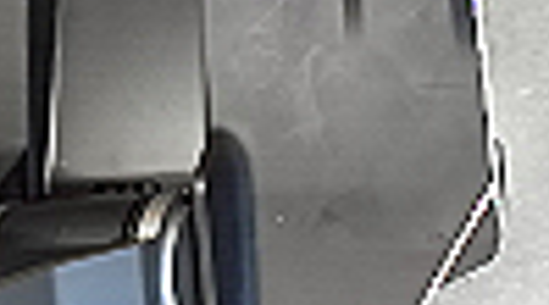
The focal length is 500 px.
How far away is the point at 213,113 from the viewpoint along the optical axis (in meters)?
0.43

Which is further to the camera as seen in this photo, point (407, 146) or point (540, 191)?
point (540, 191)

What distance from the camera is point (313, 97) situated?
1.346 feet

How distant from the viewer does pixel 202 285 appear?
393mm

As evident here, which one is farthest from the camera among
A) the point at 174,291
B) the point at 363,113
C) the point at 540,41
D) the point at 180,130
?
the point at 540,41

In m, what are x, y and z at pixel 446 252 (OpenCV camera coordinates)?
(0.128, 0.075, 0.378)

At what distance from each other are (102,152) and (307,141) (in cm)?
21.3

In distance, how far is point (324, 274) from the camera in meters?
0.39

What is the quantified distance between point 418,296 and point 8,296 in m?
0.28

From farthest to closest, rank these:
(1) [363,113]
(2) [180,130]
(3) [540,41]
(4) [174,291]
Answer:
(3) [540,41]
(2) [180,130]
(1) [363,113]
(4) [174,291]

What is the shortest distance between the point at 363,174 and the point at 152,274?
17.7 centimetres

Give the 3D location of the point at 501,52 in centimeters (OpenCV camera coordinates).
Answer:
(28.7, -12.7, 64.9)

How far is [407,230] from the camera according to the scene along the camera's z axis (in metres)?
0.39

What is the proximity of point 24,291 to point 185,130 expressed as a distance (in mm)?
244

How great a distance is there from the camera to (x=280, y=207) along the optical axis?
40.2 centimetres

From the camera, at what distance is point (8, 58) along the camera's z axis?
19.51 inches

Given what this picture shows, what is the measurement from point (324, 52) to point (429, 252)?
177 mm

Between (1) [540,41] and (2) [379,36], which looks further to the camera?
(1) [540,41]

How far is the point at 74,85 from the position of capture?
0.51m

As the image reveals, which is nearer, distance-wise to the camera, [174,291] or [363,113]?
[174,291]

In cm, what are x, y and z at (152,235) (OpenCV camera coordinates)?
(-9.0, 6.1, 36.5)

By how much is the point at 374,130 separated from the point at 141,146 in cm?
22.2

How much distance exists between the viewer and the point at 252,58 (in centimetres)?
42.5
